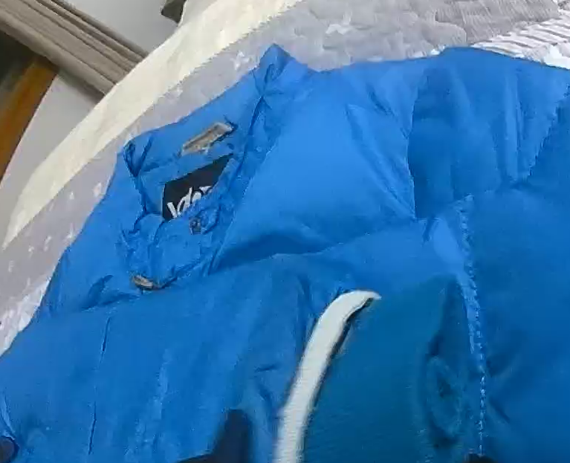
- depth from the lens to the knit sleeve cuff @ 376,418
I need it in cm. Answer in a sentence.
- The picture puts the knit sleeve cuff @ 376,418 at a depth of 9.2 cm.
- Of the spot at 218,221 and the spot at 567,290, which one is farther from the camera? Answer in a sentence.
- Of the spot at 567,290 and the spot at 218,221, the more distant from the viewpoint is the spot at 218,221.
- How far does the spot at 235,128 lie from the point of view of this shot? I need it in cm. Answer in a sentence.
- Relative to the camera, the spot at 235,128 sits at a depth of 27.3 cm.
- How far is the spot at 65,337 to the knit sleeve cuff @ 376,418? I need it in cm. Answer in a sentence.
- In the real scene, the spot at 65,337 and the knit sleeve cuff @ 376,418 are separated by 24.4 cm, point to point.
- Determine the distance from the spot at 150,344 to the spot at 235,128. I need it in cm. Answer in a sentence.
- Between the spot at 150,344 and the spot at 235,128, the distance is 14.1 cm.
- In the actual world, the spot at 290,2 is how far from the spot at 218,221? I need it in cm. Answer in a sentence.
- distance from the spot at 290,2 to the spot at 218,221 is roughly 23.4 cm
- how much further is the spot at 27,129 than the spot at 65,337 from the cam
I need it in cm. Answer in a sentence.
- From the viewpoint, the spot at 27,129 is farther than the spot at 65,337 by approximately 142.6 cm.
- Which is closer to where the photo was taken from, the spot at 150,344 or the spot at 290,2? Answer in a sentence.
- In the comparison between the spot at 150,344 and the spot at 290,2, the closer to the camera is the spot at 150,344.
